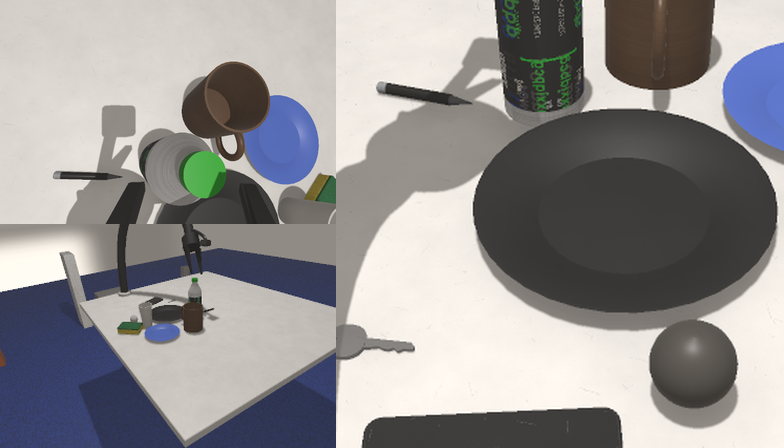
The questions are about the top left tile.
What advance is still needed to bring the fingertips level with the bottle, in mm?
20
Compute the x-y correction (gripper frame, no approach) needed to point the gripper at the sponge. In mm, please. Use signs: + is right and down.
(249, 204)
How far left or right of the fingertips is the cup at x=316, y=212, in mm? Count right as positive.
172
